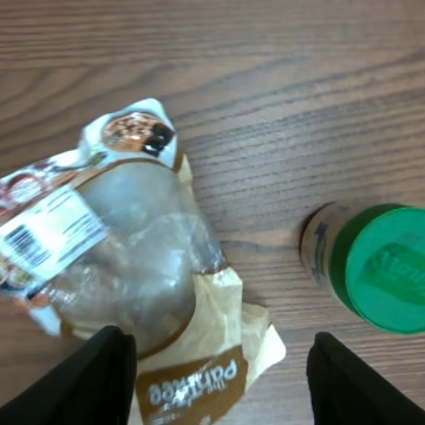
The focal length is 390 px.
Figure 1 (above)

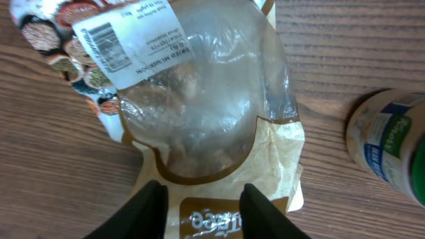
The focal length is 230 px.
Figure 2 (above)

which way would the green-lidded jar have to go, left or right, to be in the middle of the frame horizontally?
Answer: left
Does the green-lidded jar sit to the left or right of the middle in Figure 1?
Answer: right
